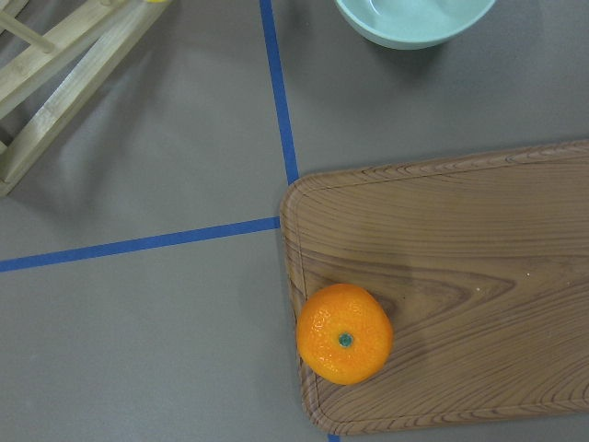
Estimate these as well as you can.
(1) Which is more close to camera, the tray or the orange?
Solution: Should be the orange.
(2) open gripper how much for the orange (inches)?
Solution: I'd estimate 2.7 inches.
